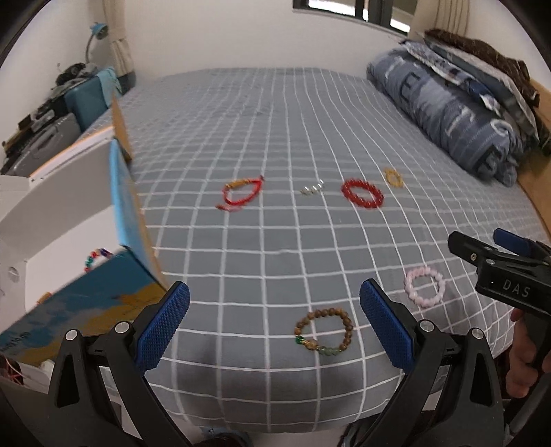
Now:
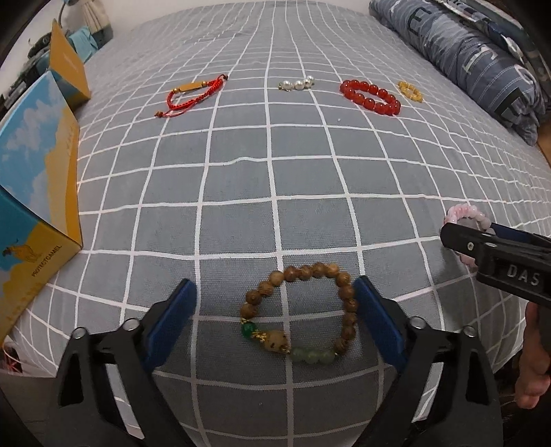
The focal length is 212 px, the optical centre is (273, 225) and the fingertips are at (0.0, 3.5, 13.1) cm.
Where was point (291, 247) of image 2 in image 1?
[315, 300]
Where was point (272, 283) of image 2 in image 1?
[309, 317]
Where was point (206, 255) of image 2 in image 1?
[269, 304]
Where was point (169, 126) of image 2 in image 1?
[230, 219]
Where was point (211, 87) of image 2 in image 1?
[255, 188]
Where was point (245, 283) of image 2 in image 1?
[293, 319]
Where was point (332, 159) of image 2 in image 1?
[335, 250]
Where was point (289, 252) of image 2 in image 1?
[315, 303]
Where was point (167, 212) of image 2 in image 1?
[242, 280]
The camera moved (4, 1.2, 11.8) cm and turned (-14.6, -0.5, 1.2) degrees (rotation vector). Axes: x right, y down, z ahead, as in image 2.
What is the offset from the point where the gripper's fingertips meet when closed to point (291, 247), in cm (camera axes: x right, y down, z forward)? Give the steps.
Match in image 1: (315, 300)
Lens distortion: too large to triangulate
Estimated depth ≈ 12.1 cm
Right of the camera = (x − centre x) × depth ÷ focal length = (291 − 273) × 12.1 ÷ 212 = 1.0 cm
Down from the camera = (y − centre y) × depth ÷ focal length = (247 − 225) × 12.1 ÷ 212 = 1.3 cm
Offset = (right, down, depth) − fingertips = (1.0, 1.3, 12.1) − (0.0, 3.5, 13.1) = (1.0, -2.2, -1.0) cm
If I closed now, would that point be between the fingertips? no
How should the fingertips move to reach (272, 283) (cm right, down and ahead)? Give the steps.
Match in image 1: (309, 317)
Lens distortion: too large to triangulate
Estimated depth ≈ 10.7 cm
Right of the camera = (x − centre x) × depth ÷ focal length = (272 − 273) × 10.7 ÷ 212 = -0.1 cm
Down from the camera = (y − centre y) × depth ÷ focal length = (283 − 225) × 10.7 ÷ 212 = 2.9 cm
Offset = (right, down, depth) − fingertips = (-0.1, 2.9, 10.7) − (0.0, 3.5, 13.1) = (-0.1, -0.6, -2.4) cm
If I closed now, would that point be between the fingertips? maybe
